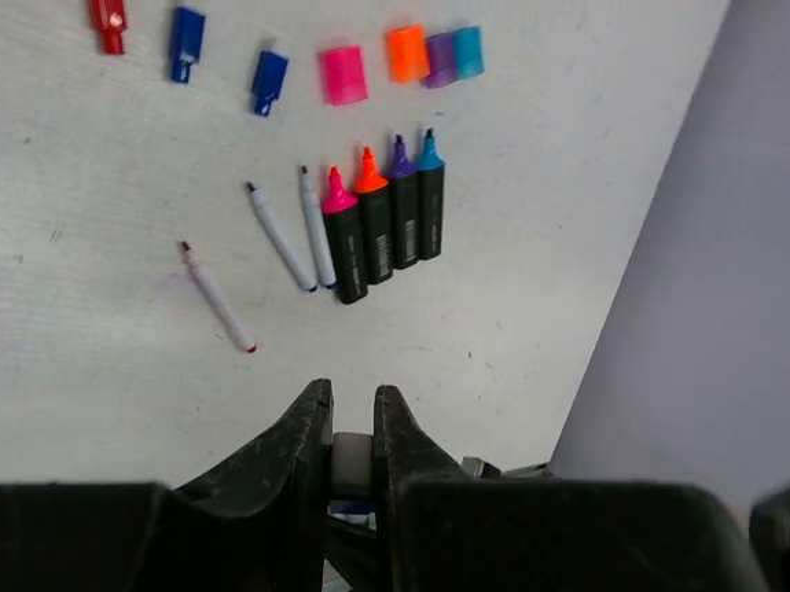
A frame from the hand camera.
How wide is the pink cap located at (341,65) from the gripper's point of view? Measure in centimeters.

2.5

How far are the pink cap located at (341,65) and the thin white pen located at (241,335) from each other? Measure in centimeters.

17.8

